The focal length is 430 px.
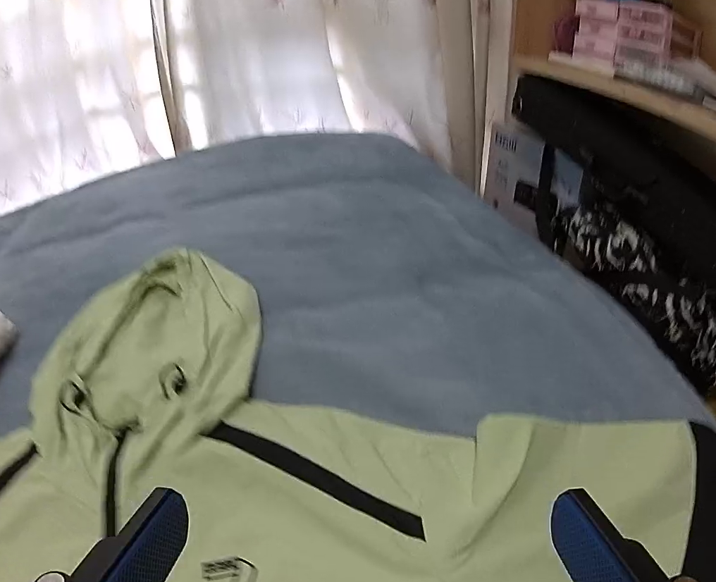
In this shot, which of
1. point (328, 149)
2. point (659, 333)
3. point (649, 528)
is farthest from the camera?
point (328, 149)

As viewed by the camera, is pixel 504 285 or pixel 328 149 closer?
pixel 504 285

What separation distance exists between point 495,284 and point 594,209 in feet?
1.629

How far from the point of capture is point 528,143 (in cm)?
104.1

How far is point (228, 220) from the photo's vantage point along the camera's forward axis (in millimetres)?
662

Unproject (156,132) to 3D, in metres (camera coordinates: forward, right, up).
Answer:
(1.065, -0.549, 0.463)

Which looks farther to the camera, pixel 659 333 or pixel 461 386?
pixel 659 333

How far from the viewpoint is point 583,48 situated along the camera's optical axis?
831 mm

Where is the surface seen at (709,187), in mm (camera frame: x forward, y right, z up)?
(614, 658, 236)

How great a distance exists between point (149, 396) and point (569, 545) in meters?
0.379

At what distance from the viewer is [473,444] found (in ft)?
1.098

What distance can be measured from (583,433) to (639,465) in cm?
6.2

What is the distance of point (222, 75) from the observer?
1.017 m

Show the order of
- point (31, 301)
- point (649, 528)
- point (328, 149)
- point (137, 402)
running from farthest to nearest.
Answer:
point (328, 149), point (31, 301), point (137, 402), point (649, 528)

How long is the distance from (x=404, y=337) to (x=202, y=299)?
9.27 inches

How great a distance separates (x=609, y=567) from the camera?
0.214 feet

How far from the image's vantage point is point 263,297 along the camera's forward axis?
0.507 meters

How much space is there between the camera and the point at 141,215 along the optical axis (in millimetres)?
706

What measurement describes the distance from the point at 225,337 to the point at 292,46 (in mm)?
904

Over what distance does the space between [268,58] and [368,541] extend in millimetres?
1120

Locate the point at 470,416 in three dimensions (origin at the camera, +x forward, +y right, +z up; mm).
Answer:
(365, 100, -109)

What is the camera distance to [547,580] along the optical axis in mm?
224
